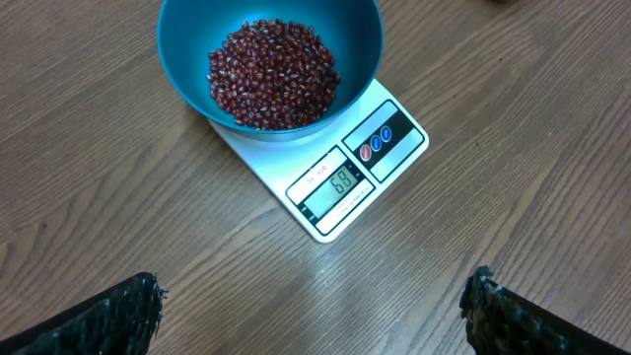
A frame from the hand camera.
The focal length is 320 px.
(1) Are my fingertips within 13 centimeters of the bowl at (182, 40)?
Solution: No
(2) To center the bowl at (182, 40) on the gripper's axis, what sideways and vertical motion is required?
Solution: Left by 10.7 centimeters, up by 5.9 centimeters
